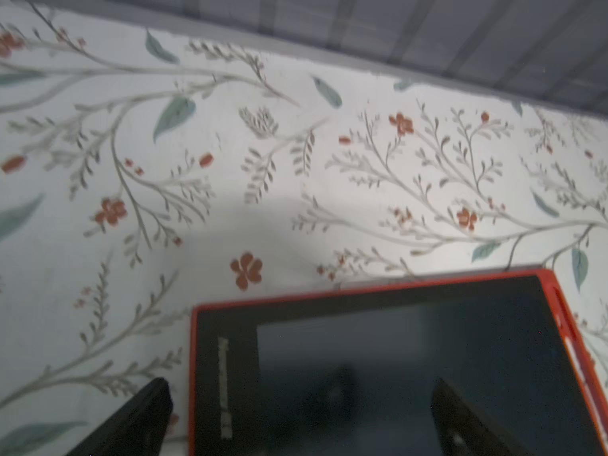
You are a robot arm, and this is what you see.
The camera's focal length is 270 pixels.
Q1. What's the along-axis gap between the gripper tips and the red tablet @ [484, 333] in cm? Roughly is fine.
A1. Approx. 5 cm

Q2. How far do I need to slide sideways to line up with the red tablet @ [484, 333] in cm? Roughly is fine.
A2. 10 cm to the right

